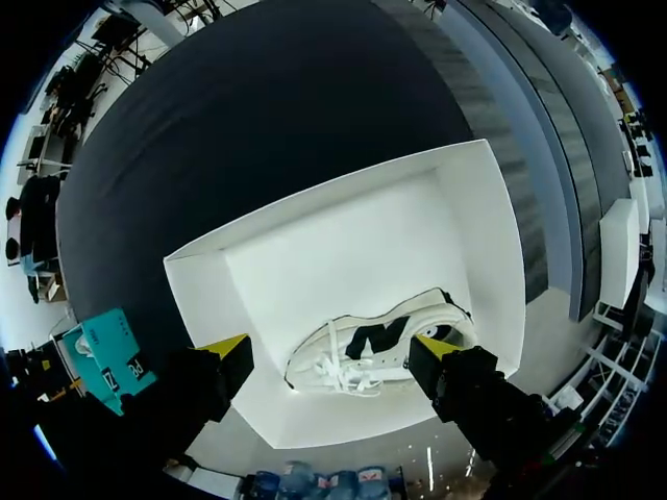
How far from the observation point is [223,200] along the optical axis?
0.33 meters

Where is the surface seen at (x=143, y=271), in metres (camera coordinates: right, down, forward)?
(-0.411, 0.035, 0.350)

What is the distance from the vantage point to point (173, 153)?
1.045ft

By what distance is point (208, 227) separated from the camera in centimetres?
33.1

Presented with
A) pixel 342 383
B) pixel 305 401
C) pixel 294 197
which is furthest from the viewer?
pixel 305 401

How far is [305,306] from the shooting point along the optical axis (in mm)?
336

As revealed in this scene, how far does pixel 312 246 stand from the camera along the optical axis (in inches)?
12.84

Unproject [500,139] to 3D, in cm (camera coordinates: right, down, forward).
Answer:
(33.2, -22.8, 29.0)

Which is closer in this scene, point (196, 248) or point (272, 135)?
point (196, 248)

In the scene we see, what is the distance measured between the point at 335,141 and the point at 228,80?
0.27 meters

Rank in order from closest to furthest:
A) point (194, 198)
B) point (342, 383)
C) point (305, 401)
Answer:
point (342, 383), point (305, 401), point (194, 198)

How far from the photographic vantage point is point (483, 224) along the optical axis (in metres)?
0.23

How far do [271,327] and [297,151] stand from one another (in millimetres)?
286

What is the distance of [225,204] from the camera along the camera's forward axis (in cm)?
32.6

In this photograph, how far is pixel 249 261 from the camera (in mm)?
334

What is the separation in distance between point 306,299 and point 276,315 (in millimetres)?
58

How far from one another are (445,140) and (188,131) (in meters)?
0.47

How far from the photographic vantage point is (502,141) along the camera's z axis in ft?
0.95

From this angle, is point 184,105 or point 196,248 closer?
point 196,248

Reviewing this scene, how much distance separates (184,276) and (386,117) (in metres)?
0.37

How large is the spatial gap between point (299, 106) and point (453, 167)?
259mm

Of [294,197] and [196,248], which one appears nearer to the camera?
[294,197]

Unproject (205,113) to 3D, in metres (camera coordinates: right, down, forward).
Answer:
(-0.243, -0.275, 0.308)
